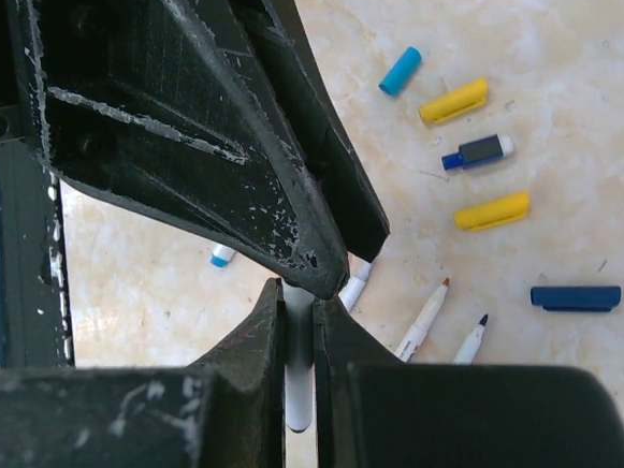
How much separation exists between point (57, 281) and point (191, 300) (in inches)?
4.80

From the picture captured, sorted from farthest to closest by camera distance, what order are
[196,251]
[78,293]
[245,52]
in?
[78,293] > [196,251] > [245,52]

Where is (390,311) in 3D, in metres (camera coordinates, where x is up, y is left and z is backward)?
(-0.047, -0.048, -0.256)

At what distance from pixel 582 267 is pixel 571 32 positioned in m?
0.140

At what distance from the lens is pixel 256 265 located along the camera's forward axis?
0.286 m

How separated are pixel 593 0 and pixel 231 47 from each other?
0.868 feet

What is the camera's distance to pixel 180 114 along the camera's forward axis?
9.4cm

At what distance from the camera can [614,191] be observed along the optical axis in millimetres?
229

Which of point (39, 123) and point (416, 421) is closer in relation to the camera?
point (416, 421)

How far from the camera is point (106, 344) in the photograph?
312 millimetres

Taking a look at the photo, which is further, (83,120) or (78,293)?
(78,293)

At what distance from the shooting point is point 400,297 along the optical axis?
256 millimetres

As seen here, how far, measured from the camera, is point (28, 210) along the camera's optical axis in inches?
13.71

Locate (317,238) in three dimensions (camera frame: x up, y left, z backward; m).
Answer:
(-0.001, -0.001, -0.093)

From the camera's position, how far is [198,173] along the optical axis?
100 mm

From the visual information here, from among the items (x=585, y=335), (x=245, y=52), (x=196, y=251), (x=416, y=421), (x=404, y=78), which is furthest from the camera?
(x=196, y=251)

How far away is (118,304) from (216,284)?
8.3 centimetres

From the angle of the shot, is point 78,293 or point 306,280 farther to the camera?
point 78,293

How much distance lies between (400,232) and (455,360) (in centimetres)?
8.1

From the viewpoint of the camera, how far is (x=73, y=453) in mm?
30

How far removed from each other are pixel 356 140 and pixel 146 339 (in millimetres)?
204

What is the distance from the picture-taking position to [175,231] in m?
0.307

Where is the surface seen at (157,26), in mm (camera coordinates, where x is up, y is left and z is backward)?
(43, 32, -87)
